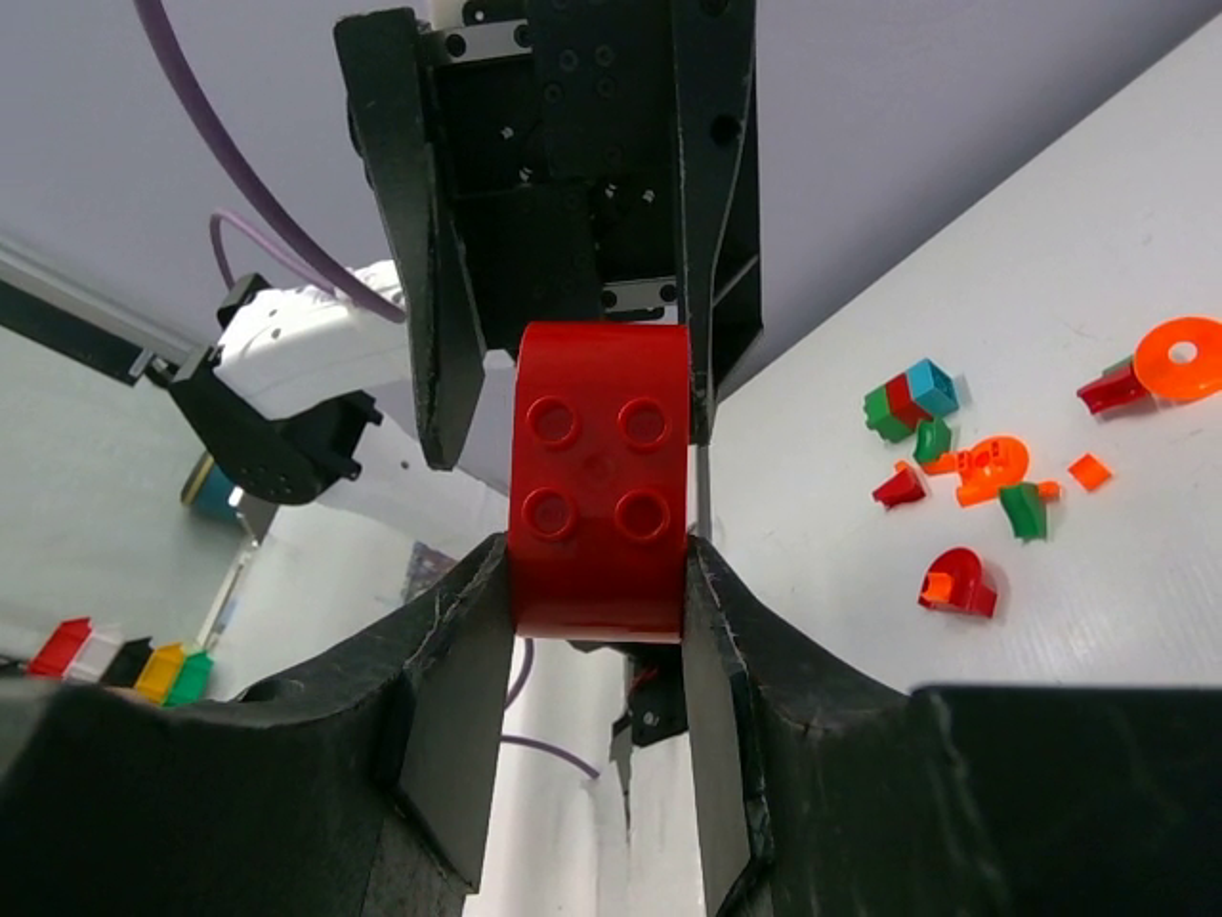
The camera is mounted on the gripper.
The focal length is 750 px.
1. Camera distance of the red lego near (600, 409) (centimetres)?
13.6 cm
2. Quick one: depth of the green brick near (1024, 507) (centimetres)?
45.0 cm
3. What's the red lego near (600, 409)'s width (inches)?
1.2 in
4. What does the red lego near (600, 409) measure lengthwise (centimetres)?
5.9 cm
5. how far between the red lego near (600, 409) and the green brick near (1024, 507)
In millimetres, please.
400 mm
